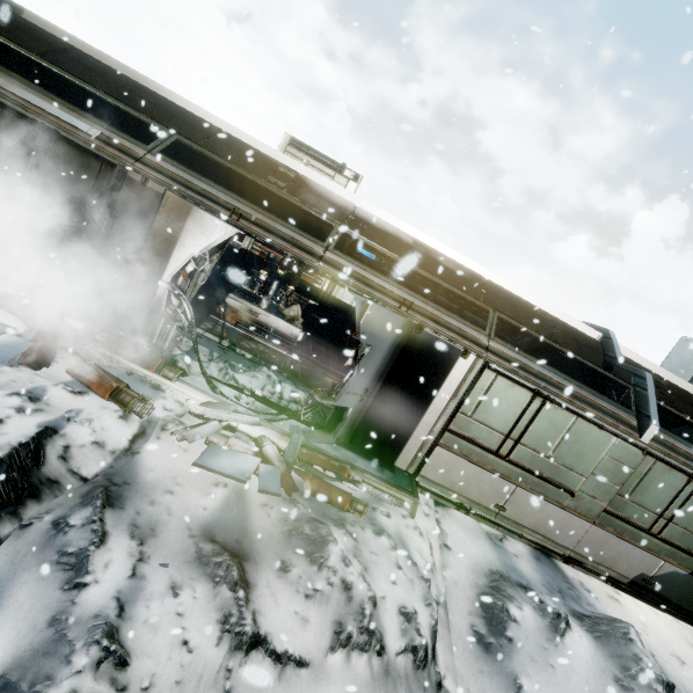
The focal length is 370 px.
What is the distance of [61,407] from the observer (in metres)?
4.78

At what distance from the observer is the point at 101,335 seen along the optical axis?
20.6 ft

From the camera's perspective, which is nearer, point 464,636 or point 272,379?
point 464,636

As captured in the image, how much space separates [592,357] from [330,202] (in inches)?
289

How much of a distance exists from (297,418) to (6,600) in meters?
4.50

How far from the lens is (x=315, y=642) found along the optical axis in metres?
3.79

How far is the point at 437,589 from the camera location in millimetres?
5627

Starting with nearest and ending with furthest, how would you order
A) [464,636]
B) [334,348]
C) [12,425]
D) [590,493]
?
[12,425] < [464,636] < [590,493] < [334,348]

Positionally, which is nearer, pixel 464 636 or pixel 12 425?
pixel 12 425

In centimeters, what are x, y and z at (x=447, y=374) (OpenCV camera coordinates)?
(192, 53, 694)

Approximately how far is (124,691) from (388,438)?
5112mm

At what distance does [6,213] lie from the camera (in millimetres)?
6413

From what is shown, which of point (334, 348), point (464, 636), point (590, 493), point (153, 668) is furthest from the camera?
point (334, 348)

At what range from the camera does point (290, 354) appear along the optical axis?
1173cm

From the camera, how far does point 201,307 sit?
11464 millimetres

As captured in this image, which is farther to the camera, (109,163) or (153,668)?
(109,163)

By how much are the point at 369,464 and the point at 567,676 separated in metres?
3.89

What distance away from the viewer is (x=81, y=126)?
6.47m

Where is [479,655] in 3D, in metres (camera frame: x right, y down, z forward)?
(1.78, 4.13, 5.01)

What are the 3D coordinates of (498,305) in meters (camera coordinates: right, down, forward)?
(3.63, -0.98, 8.69)

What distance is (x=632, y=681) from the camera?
5062 millimetres

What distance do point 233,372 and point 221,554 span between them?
392cm

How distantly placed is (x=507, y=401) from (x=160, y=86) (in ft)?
34.1
